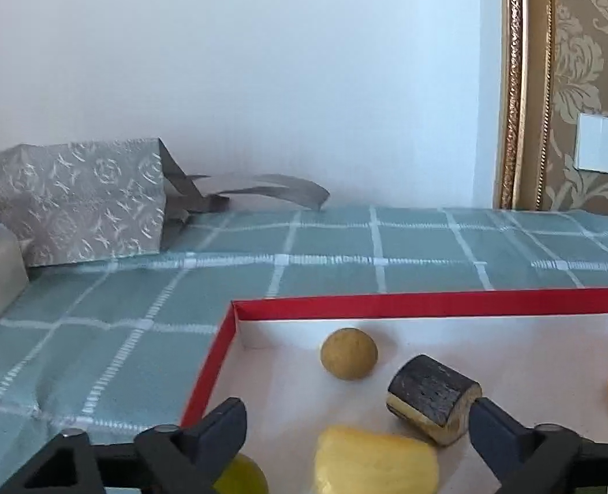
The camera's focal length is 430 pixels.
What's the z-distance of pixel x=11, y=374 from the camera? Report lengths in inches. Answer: Somewhere near 10.0 inches.
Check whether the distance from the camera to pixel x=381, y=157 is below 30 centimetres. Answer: nope
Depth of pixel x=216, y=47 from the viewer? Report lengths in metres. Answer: The depth is 0.641 metres.
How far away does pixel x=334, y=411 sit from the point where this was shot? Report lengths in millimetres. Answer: Maybe 212 millimetres.
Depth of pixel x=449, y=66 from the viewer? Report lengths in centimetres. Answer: About 62.2 centimetres from the camera.
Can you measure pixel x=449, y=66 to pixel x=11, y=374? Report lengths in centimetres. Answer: roughly 68.8 centimetres
